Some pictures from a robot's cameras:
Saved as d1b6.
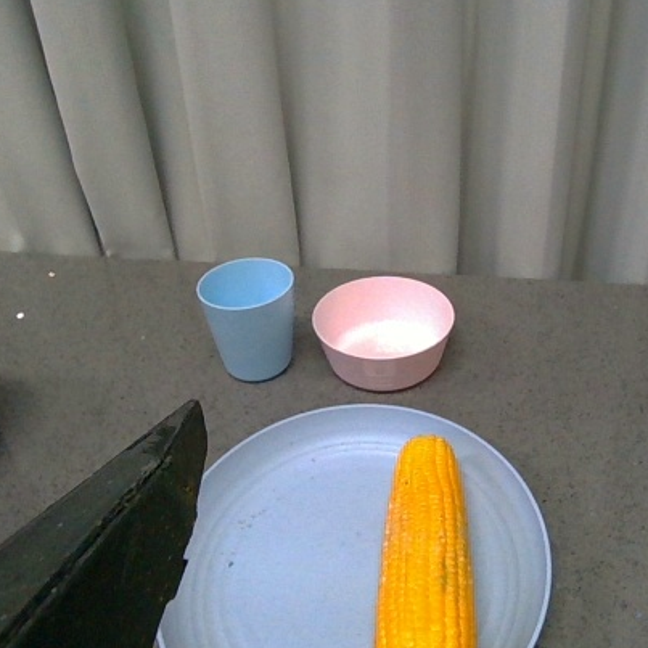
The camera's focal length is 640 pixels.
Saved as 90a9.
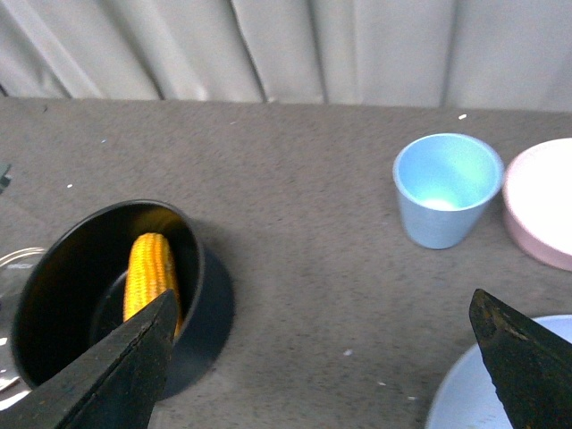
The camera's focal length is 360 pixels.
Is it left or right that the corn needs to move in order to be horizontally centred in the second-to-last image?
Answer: Left.
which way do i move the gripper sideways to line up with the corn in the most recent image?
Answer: Left.
